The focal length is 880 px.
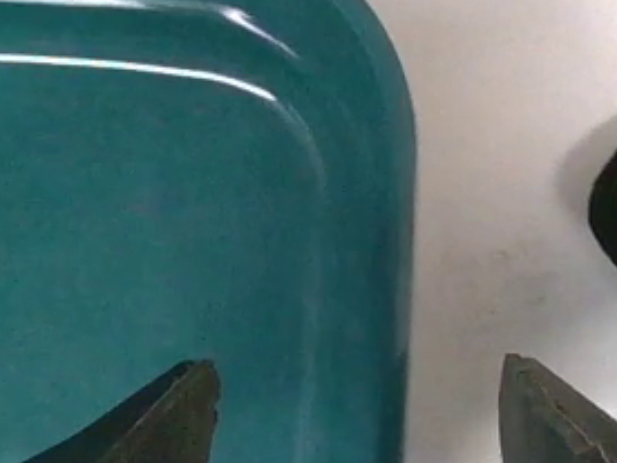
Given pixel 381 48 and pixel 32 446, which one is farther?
pixel 32 446

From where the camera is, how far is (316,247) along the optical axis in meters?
0.23

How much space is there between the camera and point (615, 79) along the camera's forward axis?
0.25 m

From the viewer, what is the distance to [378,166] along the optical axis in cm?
19.3

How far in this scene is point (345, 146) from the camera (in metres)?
0.22

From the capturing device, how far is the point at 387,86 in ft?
0.59

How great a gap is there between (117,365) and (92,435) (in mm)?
121

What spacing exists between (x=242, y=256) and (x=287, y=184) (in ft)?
0.07

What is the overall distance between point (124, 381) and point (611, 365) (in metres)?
0.13

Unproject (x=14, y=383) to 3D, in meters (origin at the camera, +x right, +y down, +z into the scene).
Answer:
(-0.074, 0.039, 0.225)

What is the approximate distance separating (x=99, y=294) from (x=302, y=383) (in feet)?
0.19

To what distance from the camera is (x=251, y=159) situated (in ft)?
0.77

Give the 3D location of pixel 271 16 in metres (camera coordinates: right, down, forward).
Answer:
(-0.008, -0.051, 0.213)

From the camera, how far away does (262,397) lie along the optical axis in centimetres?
22.5

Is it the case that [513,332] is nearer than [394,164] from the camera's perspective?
No

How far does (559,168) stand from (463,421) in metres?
0.07

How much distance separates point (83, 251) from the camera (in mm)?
232

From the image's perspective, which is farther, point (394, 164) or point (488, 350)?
point (488, 350)

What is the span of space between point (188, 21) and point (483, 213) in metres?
0.09

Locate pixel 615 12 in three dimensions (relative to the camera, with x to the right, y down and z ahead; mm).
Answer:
(89, -63, 252)

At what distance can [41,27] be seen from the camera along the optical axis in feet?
0.75
